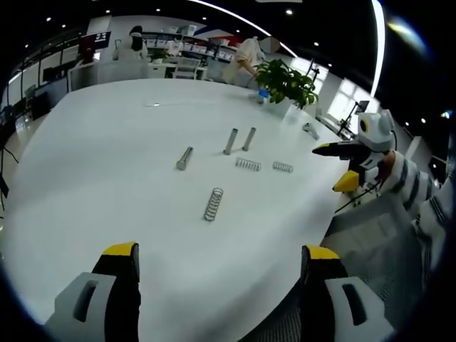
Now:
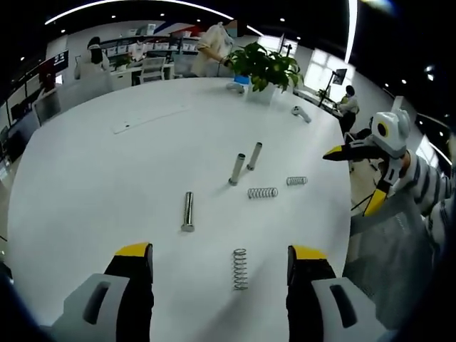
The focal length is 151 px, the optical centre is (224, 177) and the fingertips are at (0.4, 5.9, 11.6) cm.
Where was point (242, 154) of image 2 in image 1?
[235, 129]
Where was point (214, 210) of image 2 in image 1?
[205, 163]
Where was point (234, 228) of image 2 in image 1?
[217, 178]
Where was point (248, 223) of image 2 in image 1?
[229, 178]
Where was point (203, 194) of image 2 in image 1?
[200, 153]
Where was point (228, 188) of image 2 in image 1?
[221, 155]
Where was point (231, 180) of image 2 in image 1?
[225, 151]
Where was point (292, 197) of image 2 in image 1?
[275, 176]
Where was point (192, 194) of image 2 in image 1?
[192, 149]
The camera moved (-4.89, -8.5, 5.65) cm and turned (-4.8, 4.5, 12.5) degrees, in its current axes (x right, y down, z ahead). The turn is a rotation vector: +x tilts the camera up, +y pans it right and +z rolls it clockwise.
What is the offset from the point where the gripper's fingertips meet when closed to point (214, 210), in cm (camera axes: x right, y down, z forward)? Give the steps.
In image 1: (205, 163)
Lens distortion: small
With the camera's turn undone = (205, 163) rotated by (4.8, -4.5, -12.5) degrees = (189, 156)
Disparity in y = 156 - 210 = -54 px
Pixels from centre = 156 - 177 = -21 px
Depth = (focal length * move down - pixels from centre * move ahead) / disparity = (151 * (-8.5) - (-21) * 5.65) / (-54) = (-1283.5 - (-118.65)) / (-54) = -1164.85 / (-54) = 21.6 cm
Right of the camera = (x - centre x) * depth / focal length = (214 - 224) * 21.6 / 151 = -1.4 cm
Down from the camera = (y - centre y) * depth / focal length = (210 - 177) * 21.6 / 151 = 4.7 cm
From the fingertips = (right, down, depth) - fingertips = (-1.4, 4.7, 21.6) - (0.4, 5.9, 11.6) = (-1.8, -1.2, 10.0) cm
Between the fingers? no
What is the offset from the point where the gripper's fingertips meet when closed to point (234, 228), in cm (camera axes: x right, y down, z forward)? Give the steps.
In image 1: (217, 178)
Lens distortion: small
With the camera's turn undone = (217, 178) rotated by (4.8, -4.5, -12.5) degrees = (204, 168)
Disparity in y = 168 - 228 = -60 px
Pixels from centre = 168 - 177 = -9 px
Depth = (focal length * move down - pixels from centre * move ahead) / disparity = (151 * (-8.5) - (-9) * 5.65) / (-60) = (-1283.5 - (-50.85)) / (-60) = -1232.65 / (-60) = 20.5 cm
Right of the camera ≈ 1.4 cm
Down from the camera ≈ 7.2 cm
From the fingertips = (right, down, depth) - fingertips = (1.4, 7.2, 20.5) - (0.4, 5.9, 11.6) = (1.0, 1.3, 8.9) cm
Between the fingers? no
